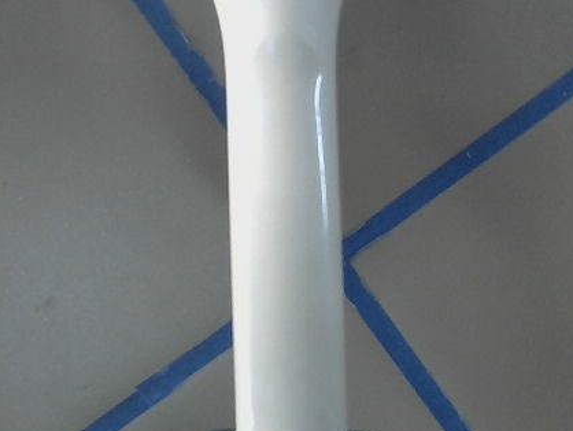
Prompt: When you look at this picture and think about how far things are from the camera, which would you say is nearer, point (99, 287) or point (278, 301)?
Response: Point (278, 301)

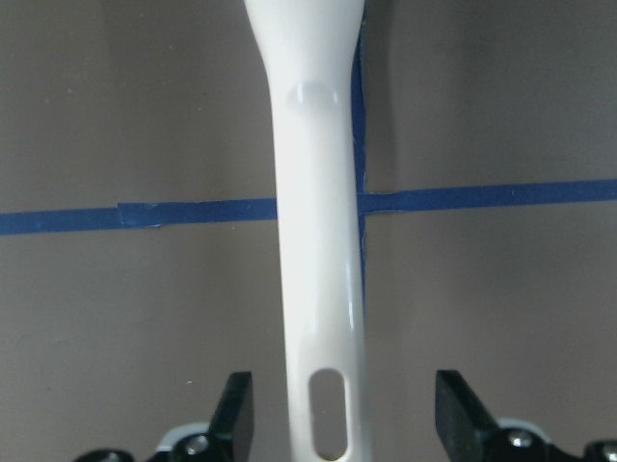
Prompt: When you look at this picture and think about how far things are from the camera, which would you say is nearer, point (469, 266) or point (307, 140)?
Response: Point (307, 140)

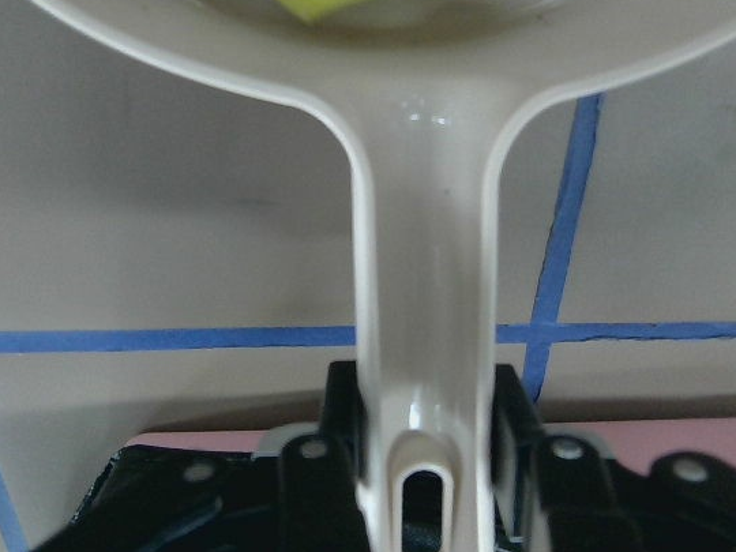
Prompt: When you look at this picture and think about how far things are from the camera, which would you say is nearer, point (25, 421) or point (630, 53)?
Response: Point (630, 53)

